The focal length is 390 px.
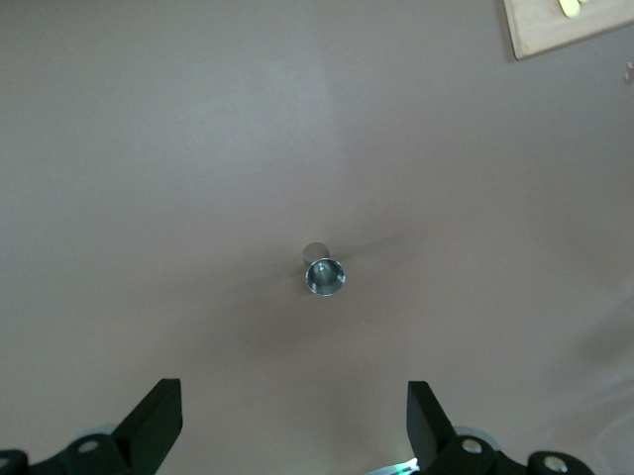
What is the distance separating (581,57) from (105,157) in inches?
27.84

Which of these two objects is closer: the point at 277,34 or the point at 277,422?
the point at 277,34

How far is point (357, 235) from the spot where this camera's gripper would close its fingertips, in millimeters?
432

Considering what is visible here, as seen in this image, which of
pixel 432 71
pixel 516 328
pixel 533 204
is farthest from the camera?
pixel 516 328

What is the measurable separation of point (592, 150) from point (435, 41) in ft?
1.027

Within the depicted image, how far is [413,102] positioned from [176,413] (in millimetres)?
525

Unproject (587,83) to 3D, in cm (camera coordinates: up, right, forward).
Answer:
(24.3, 41.2, 58.5)

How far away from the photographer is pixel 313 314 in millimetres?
601

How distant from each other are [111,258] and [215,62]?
309mm

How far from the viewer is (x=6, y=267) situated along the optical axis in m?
0.527

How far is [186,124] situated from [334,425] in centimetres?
52.8

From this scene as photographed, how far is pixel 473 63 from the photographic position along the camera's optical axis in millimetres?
557

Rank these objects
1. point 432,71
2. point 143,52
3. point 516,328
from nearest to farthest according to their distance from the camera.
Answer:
point 143,52 → point 432,71 → point 516,328

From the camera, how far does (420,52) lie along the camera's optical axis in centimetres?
54.4

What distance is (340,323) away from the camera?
0.610 meters

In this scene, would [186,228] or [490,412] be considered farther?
[490,412]

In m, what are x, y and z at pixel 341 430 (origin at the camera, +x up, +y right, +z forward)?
(-0.322, 0.035, 0.649)

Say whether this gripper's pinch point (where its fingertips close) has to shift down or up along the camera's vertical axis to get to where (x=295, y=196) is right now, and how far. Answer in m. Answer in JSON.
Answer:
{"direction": "up", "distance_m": 0.128}

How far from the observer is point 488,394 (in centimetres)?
67.4

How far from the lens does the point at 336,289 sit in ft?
1.599

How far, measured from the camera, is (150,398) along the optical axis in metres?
0.141

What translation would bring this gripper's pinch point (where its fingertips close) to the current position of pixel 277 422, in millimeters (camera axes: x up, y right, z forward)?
(-235, -60, 465)

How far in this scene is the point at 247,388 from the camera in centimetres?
61.1

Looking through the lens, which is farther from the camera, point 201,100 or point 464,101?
point 464,101

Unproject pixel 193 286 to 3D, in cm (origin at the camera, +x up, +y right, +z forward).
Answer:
(-6.7, -18.8, 56.7)

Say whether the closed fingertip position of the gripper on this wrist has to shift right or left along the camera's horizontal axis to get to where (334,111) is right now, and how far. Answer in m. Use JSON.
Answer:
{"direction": "right", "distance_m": 0.030}

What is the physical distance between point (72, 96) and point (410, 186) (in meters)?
0.479
